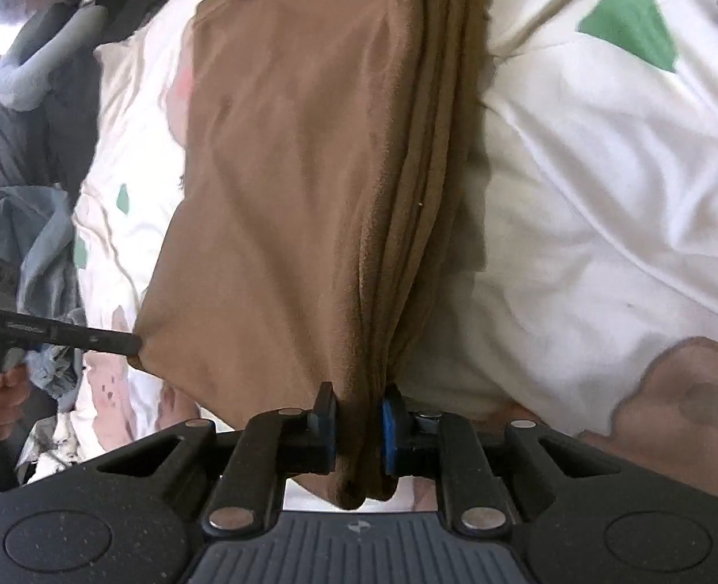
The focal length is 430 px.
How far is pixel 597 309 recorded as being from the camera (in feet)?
0.466

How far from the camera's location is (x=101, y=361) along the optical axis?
1.739ft

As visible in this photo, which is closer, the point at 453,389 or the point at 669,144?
the point at 669,144

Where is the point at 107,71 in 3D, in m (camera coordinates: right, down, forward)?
(-0.381, -0.335, 0.505)

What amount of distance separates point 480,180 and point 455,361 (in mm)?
80

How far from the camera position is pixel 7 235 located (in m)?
0.606

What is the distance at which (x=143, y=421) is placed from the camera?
1.427 ft

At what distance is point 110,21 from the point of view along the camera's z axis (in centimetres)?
54.7

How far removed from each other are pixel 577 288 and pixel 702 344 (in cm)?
5.4

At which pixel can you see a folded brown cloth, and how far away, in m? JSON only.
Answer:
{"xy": [307, 179], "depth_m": 0.204}

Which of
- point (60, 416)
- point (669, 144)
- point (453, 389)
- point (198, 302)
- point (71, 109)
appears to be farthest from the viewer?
point (60, 416)

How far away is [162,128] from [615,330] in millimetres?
461

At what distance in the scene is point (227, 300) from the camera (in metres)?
0.218

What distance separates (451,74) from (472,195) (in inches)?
2.12

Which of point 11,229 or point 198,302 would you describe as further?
point 11,229

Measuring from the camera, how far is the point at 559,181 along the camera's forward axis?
5.86 inches

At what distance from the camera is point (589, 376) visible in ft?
0.470

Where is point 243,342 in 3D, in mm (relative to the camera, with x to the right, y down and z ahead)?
(-57, 24, 205)

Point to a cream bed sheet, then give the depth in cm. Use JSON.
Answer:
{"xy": [624, 202], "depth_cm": 13.5}
